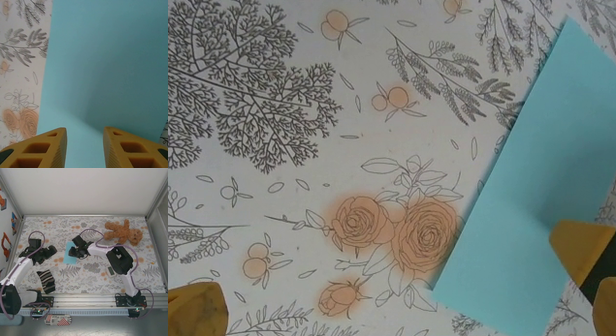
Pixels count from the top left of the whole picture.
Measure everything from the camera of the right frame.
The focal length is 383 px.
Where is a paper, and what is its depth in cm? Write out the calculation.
Location: (545, 205)
Endpoints: (482, 322), (608, 58)
Apparent span = sqrt((608 - 482)**2 + (322 - 58)**2) = 293 px
Physical span ~ 20.1 cm
Depth = focal length * physical span / apparent span = 383 * 20.1 / 293 = 26.3 cm
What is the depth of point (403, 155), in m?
0.20
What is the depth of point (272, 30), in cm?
16.9
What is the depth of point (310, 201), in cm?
18.2
